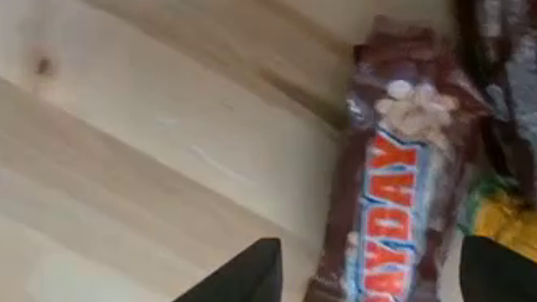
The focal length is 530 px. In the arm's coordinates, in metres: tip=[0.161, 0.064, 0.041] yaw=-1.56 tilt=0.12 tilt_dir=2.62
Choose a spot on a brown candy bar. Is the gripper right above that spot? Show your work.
Brown candy bar: pixel (415, 103)
Spot straight below the gripper: (385, 199)
Offset right in the image ≈ 0.006 m
Offset up in the image ≈ 0.024 m
Image right, in the arm's axes = (cos(yaw), sin(yaw)) = (cos(-1.56), sin(-1.56)) = (0.011, -1.000)
Image up, in the arm's axes = (-sin(yaw), cos(yaw)) = (1.000, 0.011)
Move = offset right · image right + offset up · image up = 0.006 · (0.011, -1.000) + 0.024 · (1.000, 0.011) = (0.024, -0.006) m
New position = tip + move = (0.161, 0.064) + (0.024, -0.006) = (0.185, 0.058) m
Distance to move = √(0.024² + (-0.006)²) = 0.025 m
Lined up (within 0.02 m)? 0.025 ≥ 0.02, so no
